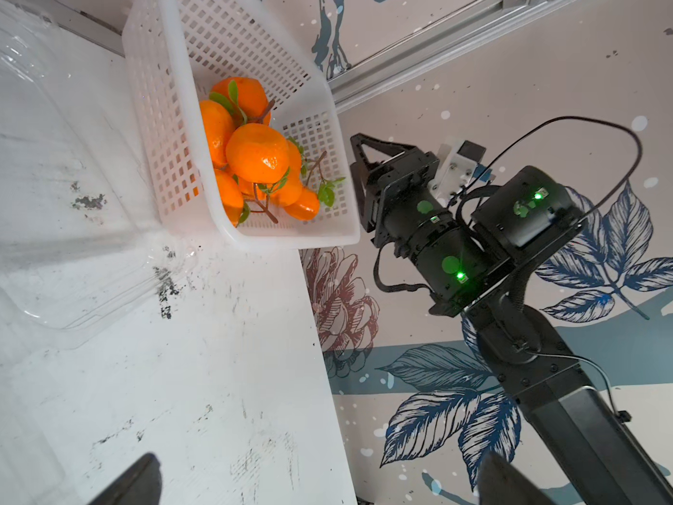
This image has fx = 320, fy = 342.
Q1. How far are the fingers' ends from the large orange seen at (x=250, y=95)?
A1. ~0.393 m

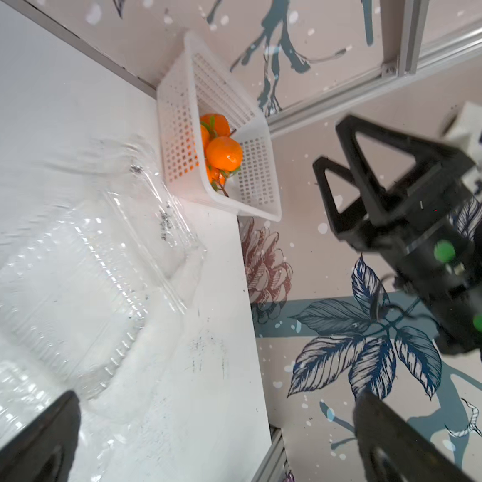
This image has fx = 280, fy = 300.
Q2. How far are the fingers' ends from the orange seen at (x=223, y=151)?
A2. ~0.434 m

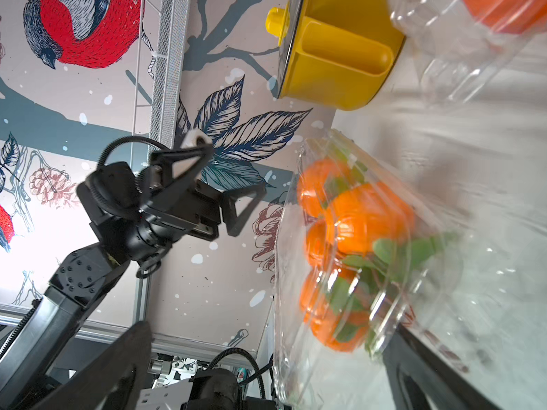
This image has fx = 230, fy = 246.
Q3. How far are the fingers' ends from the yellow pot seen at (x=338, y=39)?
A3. ~0.238 m

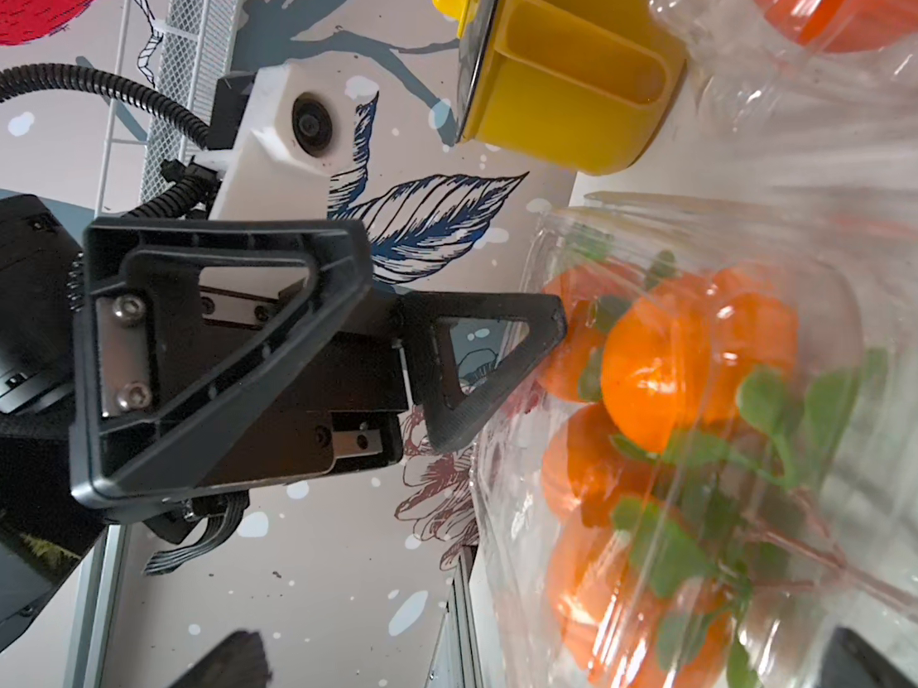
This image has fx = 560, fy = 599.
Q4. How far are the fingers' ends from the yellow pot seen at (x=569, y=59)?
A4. ~0.268 m

